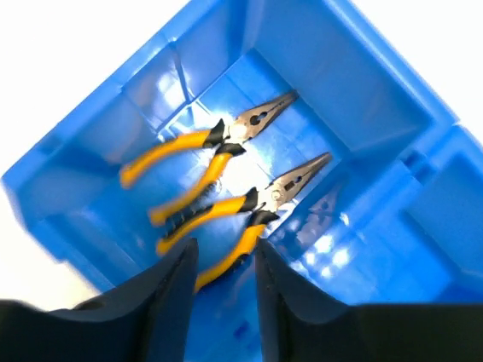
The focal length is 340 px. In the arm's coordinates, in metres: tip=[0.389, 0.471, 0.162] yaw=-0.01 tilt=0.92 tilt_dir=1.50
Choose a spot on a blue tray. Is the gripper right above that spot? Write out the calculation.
Blue tray: pixel (405, 221)
Where the gripper would land: (220, 233)
Offset right in the image: about 0.164 m
Offset up in the image: about 0.012 m
Image right, in the arm's axes = (cos(yaw), sin(yaw)) = (cos(-0.01), sin(-0.01)) = (1.000, -0.010)
Image up, in the arm's axes = (-sin(yaw), cos(yaw)) = (0.010, 1.000)
Move = offset right * image right + offset up * image up = 0.164 * (1.000, -0.010) + 0.012 * (0.010, 1.000) = (0.164, 0.010) m
Goal = tip + move = (0.389, 0.471) + (0.164, 0.010) = (0.553, 0.481) m
Length of the move = sqrt(0.164^2 + 0.010^2) = 0.164 m
Lined up (within 0.02 m)? 0.164 >= 0.02, so no
